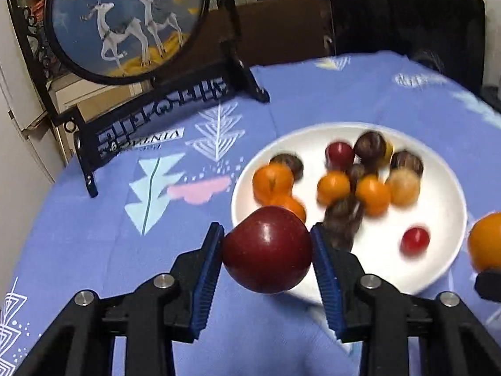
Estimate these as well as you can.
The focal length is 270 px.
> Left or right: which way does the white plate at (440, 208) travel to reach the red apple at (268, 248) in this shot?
left
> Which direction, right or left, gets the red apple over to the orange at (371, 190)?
right
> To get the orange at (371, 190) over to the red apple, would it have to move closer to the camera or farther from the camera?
closer
